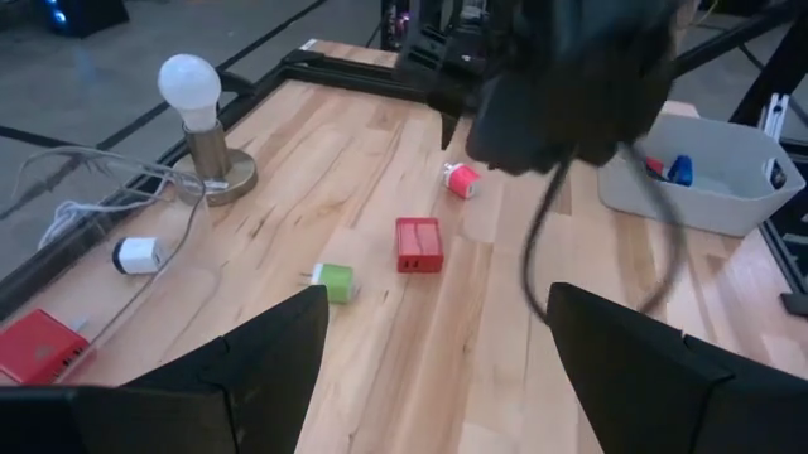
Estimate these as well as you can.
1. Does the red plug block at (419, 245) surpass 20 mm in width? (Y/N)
Y
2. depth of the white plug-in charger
Somewhere near 381 mm.
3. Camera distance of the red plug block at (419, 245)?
The camera is 428 mm from the red plug block at (419, 245).
